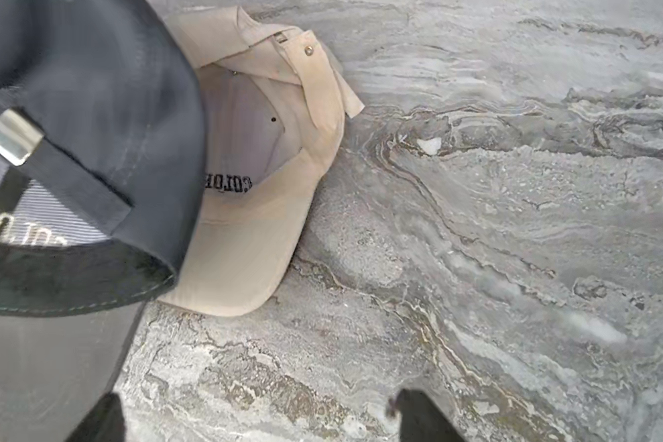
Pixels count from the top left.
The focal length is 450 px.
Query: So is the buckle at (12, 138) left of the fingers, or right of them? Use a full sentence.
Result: Aligning the TCP with the buckle at (12, 138) requires a shift to the left.
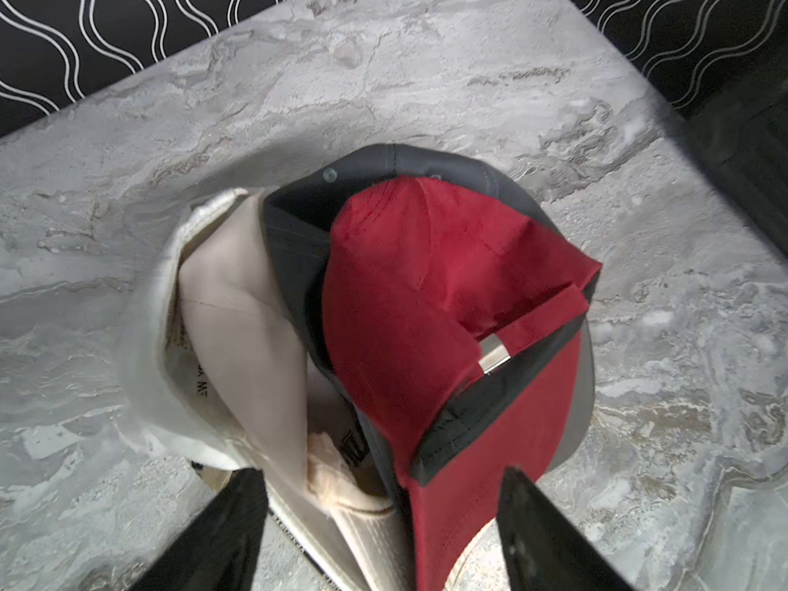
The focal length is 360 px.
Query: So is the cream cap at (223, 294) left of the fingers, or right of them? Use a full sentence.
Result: Aligning the TCP with the cream cap at (223, 294) requires a shift to the left.
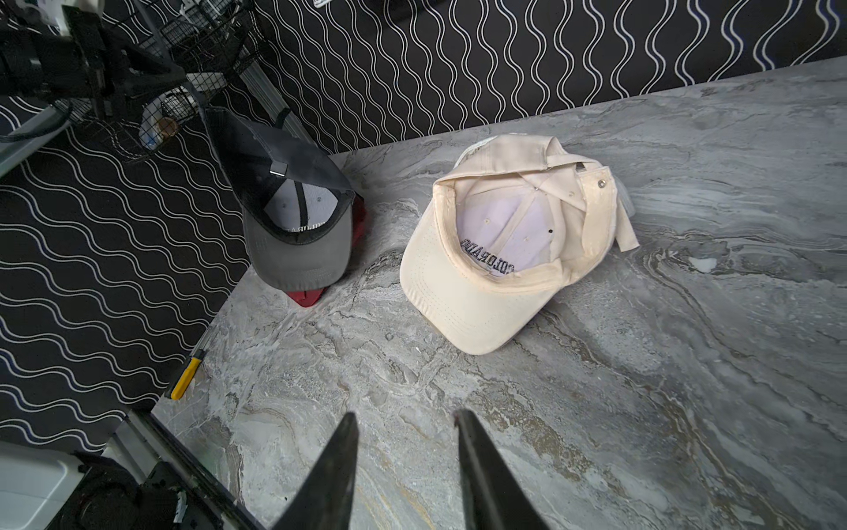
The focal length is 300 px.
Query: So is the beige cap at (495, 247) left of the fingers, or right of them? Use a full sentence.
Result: Aligning the TCP with the beige cap at (495, 247) requires a shift to the right.
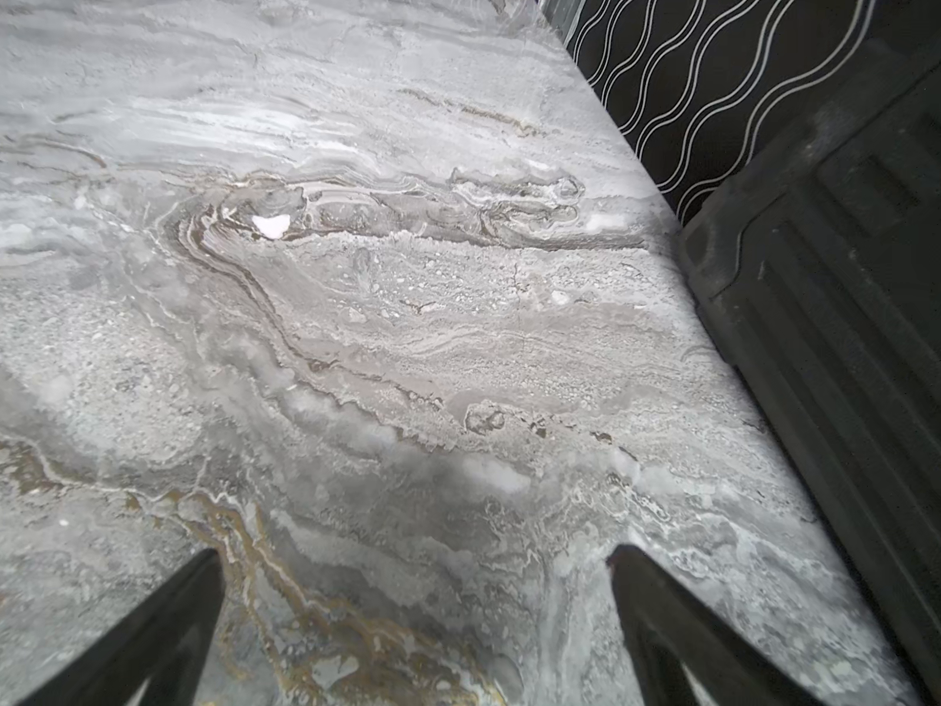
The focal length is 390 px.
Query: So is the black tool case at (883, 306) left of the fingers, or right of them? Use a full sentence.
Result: Aligning the TCP with the black tool case at (883, 306) requires a shift to the right.
